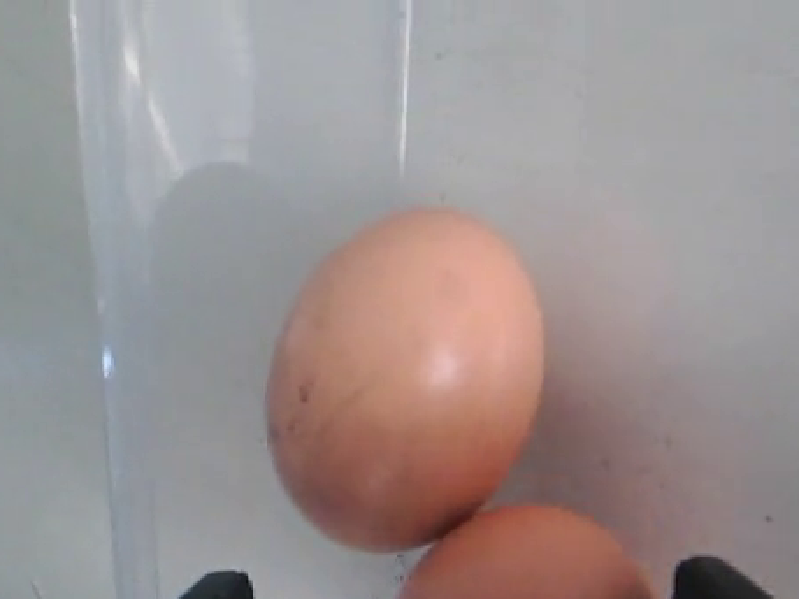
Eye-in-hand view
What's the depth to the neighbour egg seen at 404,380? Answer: 11.8 centimeters.
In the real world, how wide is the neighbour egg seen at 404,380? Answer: 4.1 centimeters.
